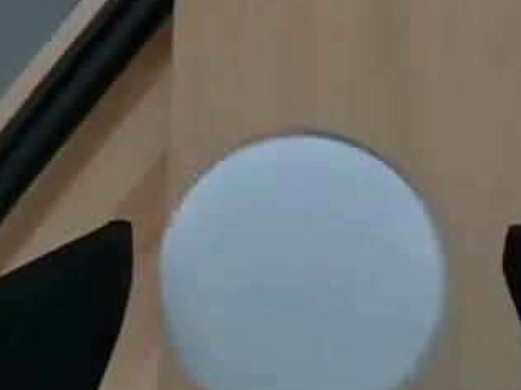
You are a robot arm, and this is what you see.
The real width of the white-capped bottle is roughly 0.048 m.
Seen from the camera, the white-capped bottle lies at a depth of 0.090 m.
